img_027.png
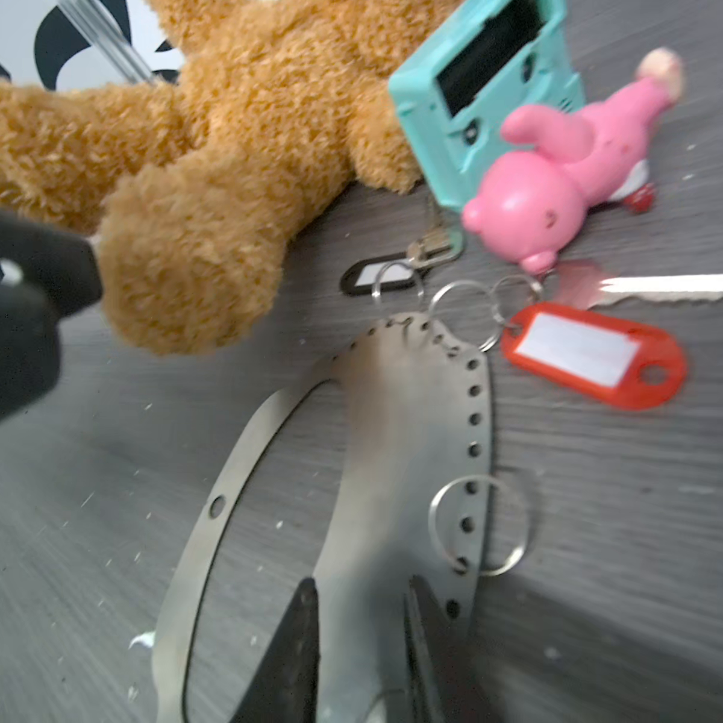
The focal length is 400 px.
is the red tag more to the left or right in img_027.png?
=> right
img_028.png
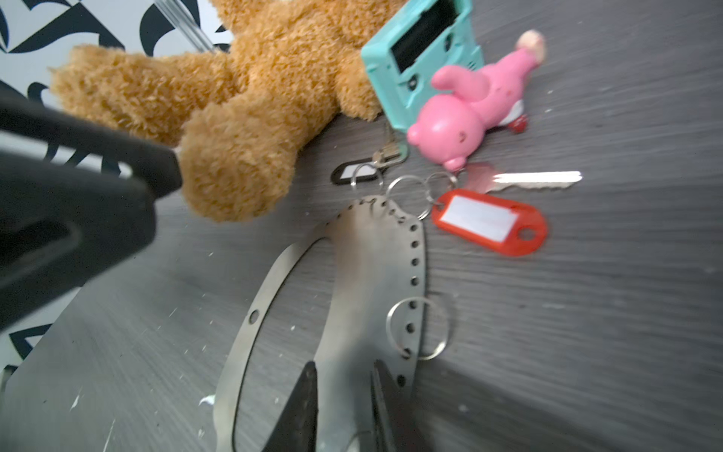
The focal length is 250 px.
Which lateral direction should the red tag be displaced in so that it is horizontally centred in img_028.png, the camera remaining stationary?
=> left
